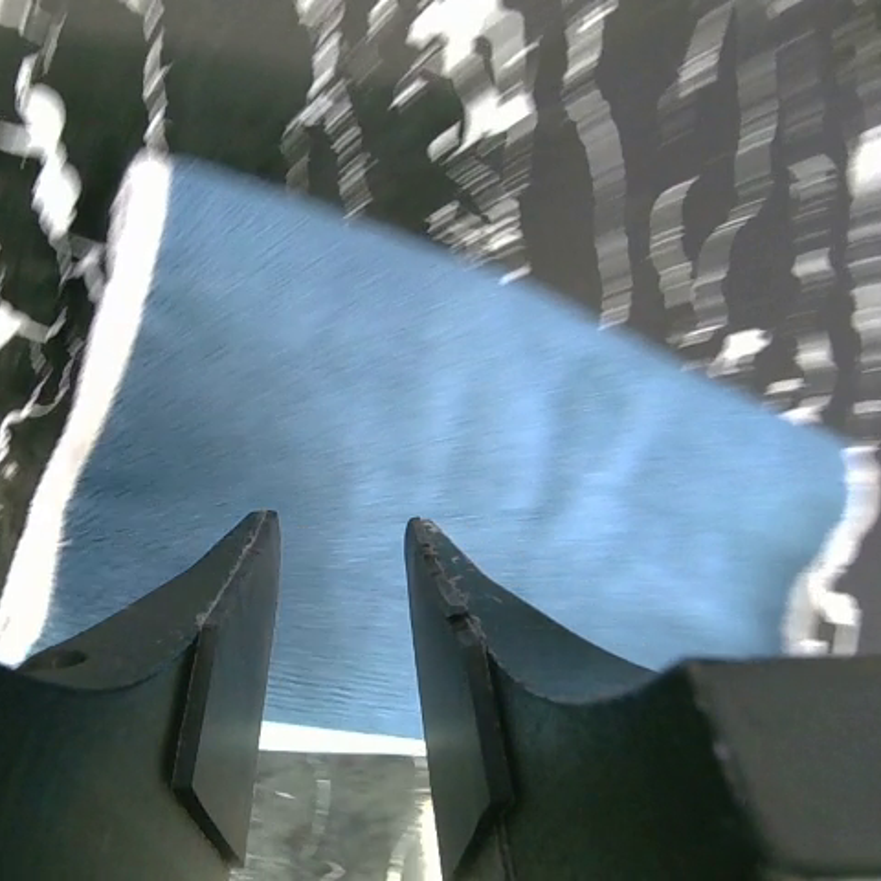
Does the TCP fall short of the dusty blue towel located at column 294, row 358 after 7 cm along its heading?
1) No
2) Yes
1
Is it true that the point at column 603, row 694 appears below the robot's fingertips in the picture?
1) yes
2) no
1
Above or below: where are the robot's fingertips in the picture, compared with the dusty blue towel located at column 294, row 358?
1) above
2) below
2
